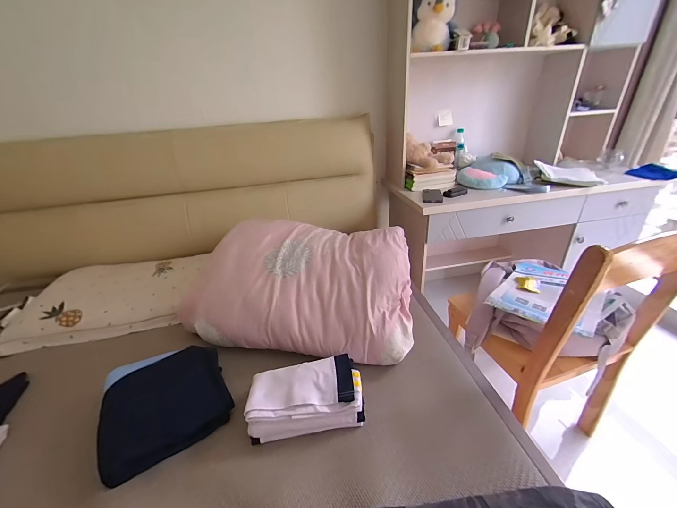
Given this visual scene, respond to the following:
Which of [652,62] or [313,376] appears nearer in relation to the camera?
[313,376]

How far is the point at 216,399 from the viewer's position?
70.1cm

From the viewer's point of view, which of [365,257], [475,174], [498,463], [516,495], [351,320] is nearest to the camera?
[516,495]

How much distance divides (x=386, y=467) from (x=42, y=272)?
1.962 meters

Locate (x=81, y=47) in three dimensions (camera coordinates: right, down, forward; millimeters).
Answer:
(-1432, -1150, 1588)

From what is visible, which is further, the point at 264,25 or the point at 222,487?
the point at 264,25

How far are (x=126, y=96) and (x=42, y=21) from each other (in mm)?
430

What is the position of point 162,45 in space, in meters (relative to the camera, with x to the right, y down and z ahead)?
(-1.099, -1.302, 1.774)

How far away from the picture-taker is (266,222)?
1.139 meters

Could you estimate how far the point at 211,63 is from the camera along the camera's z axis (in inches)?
73.94

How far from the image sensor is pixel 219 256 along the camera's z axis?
0.937 meters

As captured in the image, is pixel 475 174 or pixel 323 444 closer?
pixel 323 444

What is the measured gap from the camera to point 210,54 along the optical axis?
1827 mm

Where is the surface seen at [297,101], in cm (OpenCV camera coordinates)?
(-27.8, -103.5, 193.4)

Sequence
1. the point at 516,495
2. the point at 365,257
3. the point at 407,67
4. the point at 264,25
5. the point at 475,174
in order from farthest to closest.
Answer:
the point at 264,25 → the point at 475,174 → the point at 407,67 → the point at 365,257 → the point at 516,495

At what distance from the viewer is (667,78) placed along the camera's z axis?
1.346 metres

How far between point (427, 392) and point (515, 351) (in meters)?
0.357

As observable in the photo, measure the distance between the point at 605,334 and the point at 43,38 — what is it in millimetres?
2730

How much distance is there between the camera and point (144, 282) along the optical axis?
1117mm

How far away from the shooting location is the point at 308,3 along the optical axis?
1.567 m

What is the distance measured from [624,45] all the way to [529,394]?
163.5 centimetres

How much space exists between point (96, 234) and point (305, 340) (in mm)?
1675

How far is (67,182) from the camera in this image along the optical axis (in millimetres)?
1567
